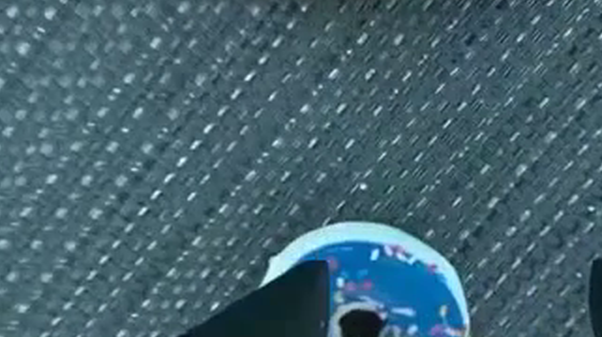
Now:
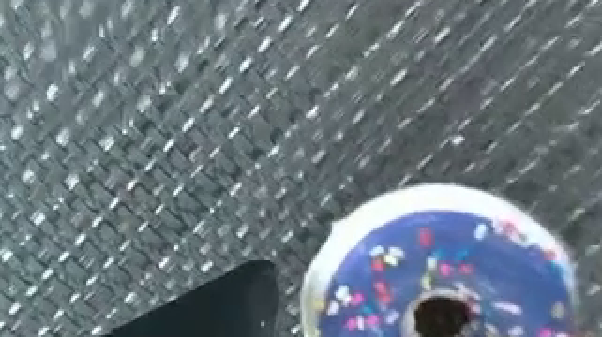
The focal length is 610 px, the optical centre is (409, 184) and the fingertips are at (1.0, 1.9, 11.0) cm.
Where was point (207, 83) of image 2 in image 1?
[168, 160]
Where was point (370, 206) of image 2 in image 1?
[296, 243]
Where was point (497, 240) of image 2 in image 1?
[388, 260]
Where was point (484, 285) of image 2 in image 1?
[384, 296]
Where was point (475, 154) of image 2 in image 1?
[378, 196]
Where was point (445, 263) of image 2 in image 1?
[350, 281]
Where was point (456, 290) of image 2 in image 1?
[364, 302]
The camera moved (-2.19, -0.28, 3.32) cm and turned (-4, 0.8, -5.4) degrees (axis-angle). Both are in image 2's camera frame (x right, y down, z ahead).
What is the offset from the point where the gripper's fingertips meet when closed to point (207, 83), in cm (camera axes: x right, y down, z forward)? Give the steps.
In image 1: (168, 160)
Lens distortion: small
Corrected for the turn = (168, 160) rotated by (4, -0.8, 5.4) degrees = (162, 94)
Disparity in x = 162 - 207 = -45 px
Pixels from centre = 162 - 409 = -247 px
Depth = (focal length * move right - pixels from centre * move ahead) / disparity = (610 * (-2.19) - (-247) * 3.32) / (-45) = (-1335.9 - (-820.04)) / (-45) = -515.86 / (-45) = 11.5 cm
Right of the camera = (x - centre x) * depth / focal length = (207 - 409) * 11.5 / 610 = -3.8 cm
Down from the camera = (y - centre y) * depth / focal length = (83 - 184) * 11.5 / 610 = -1.9 cm
Offset = (right, down, depth) - fingertips = (-3.8, -1.9, 11.5) - (1.0, 1.9, 11.0) = (-4.8, -3.8, 0.5) cm
Would the fingertips close on that exact spot? no
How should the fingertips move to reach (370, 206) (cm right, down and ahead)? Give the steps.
In image 1: (296, 243)
Lens distortion: small
Corrected for the turn = (296, 243) rotated by (4, -0.8, 5.4) degrees = (285, 189)
Disparity in x = 285 - 370 = -85 px
Pixels from centre = 285 - 409 = -124 px
Depth = (focal length * move right - pixels from centre * move ahead) / disparity = (610 * (-2.19) - (-124) * 3.32) / (-85) = (-1335.9 - (-411.68)) / (-85) = -924.22 / (-85) = 10.9 cm
Right of the camera = (x - centre x) * depth / focal length = (370 - 409) * 10.9 / 610 = -0.7 cm
Down from the camera = (y - centre y) * depth / focal length = (206 - 184) * 10.9 / 610 = 0.4 cm
Offset = (right, down, depth) - fingertips = (-0.7, 0.4, 10.9) - (1.0, 1.9, 11.0) = (-1.7, -1.5, -0.1) cm
Would the fingertips close on that exact spot? maybe
